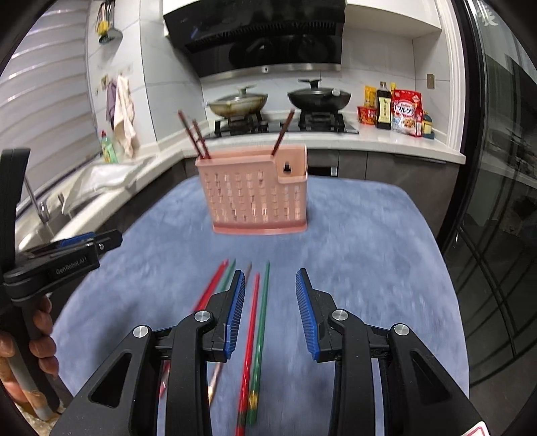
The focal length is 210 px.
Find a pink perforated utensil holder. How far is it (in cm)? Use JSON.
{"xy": [256, 194], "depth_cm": 34.7}
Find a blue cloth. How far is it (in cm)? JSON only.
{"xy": [362, 254], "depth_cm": 32.4}
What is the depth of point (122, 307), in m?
0.262
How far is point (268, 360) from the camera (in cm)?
20.5
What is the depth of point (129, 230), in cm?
44.2
